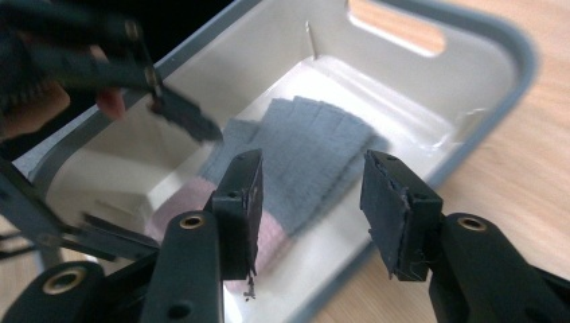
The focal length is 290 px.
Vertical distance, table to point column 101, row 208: 38 mm
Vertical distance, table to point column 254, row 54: 43 mm
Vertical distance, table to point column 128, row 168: 39 mm
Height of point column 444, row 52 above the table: 61 mm
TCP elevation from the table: 111 mm
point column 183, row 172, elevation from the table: 0 mm
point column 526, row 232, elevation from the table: 0 mm
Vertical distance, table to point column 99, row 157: 64 mm
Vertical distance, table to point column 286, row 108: 21 mm
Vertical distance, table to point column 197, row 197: 45 mm
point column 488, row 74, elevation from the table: 65 mm
